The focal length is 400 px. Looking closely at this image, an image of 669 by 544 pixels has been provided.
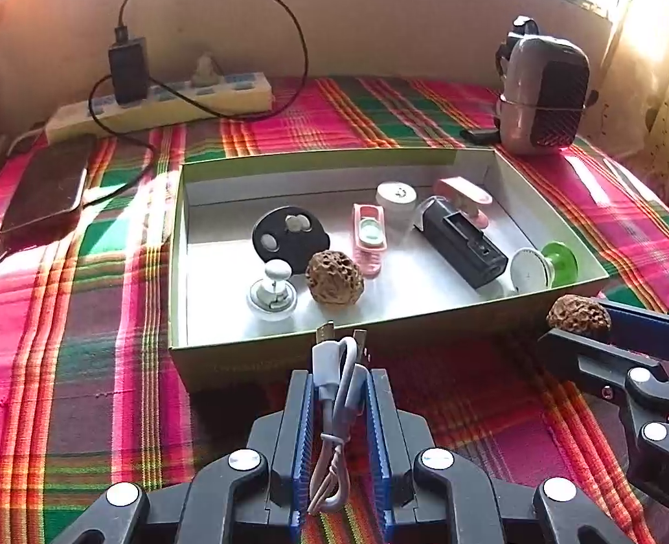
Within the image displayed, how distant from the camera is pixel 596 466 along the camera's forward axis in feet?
0.491

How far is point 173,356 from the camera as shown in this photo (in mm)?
146

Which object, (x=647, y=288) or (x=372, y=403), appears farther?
(x=647, y=288)

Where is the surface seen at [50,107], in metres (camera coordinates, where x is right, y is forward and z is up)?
(-0.380, 0.400, 0.223)

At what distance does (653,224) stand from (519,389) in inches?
12.16

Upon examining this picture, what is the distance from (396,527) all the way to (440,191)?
0.830 ft

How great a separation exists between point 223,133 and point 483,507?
37.1 cm

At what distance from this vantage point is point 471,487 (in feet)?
0.220

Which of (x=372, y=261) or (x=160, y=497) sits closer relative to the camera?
(x=160, y=497)

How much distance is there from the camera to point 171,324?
0.503ft

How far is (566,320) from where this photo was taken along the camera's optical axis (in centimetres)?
13.7

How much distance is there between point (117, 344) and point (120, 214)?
0.388ft

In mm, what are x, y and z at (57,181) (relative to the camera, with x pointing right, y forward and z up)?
(-230, 268, 77)

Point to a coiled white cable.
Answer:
[335, 391]

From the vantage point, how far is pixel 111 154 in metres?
0.328

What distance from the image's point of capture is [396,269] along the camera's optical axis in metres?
0.237

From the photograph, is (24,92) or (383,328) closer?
(383,328)

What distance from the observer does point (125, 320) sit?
195mm
